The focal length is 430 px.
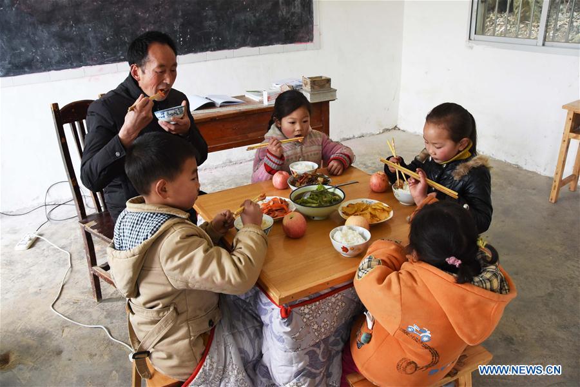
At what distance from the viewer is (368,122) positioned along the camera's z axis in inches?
200

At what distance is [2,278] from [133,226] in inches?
79.6

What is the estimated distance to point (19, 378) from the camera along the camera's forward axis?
1960mm

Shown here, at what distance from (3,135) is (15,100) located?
294 millimetres

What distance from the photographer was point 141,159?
49.6 inches

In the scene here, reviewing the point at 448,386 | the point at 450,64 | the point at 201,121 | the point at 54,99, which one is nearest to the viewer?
the point at 448,386

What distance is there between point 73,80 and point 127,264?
2.85 metres

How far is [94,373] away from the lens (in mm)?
1966

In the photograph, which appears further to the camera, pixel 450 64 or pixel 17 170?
pixel 450 64

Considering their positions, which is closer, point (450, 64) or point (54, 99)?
point (54, 99)

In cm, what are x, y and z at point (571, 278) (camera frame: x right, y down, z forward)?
(158, 48, 244)

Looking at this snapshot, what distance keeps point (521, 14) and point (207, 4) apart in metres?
2.72

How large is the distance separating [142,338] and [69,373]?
872mm

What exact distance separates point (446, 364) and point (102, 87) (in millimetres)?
3369

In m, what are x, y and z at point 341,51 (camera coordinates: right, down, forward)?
(0.54, -1.49, 4.57)

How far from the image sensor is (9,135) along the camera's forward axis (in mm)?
3414

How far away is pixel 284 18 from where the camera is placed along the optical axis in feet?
13.6

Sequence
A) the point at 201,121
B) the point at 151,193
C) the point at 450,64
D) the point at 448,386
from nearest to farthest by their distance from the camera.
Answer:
the point at 151,193
the point at 448,386
the point at 201,121
the point at 450,64

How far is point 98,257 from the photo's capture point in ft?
9.39

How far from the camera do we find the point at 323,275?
50.4 inches

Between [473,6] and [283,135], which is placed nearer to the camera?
[283,135]

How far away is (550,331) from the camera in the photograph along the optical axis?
2090 mm

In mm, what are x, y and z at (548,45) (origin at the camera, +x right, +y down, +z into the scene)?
(2142, -1224, 3588)
